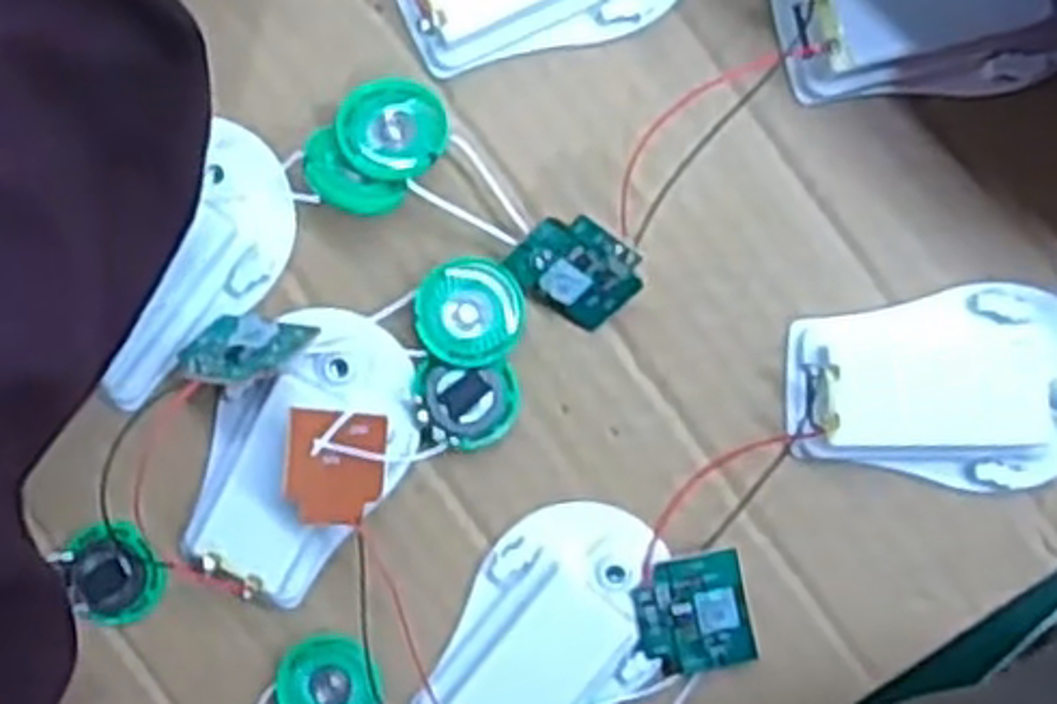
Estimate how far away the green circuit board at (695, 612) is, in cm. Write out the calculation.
Edge pixels: (680, 557), (703, 673)
Real size: about 3.2 cm
Apparent size = sqrt((703 - 680)^2 + (673 - 557)^2) = 118 px
Focal length: about 1310 px
Depth = focal length * real size / apparent size = 1310 * 3.2 / 118 = 35.5 cm
